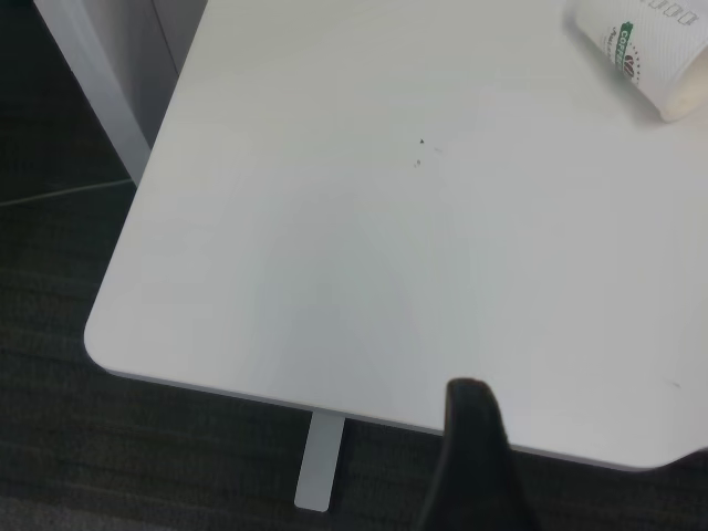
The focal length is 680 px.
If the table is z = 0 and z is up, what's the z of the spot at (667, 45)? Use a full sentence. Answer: The spot at (667, 45) is 6.2cm above the table.
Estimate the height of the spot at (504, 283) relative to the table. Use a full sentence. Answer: Measured up from the table, the spot at (504, 283) is at 0.0cm.
